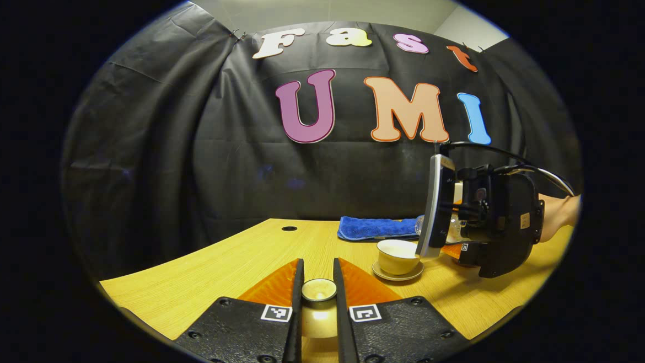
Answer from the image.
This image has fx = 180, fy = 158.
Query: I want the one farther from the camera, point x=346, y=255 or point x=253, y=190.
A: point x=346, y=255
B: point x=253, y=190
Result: B: point x=253, y=190
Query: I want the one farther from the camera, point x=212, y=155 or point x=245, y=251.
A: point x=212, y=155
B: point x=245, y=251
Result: A: point x=212, y=155
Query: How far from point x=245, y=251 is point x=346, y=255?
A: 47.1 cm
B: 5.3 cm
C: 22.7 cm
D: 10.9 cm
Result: C: 22.7 cm
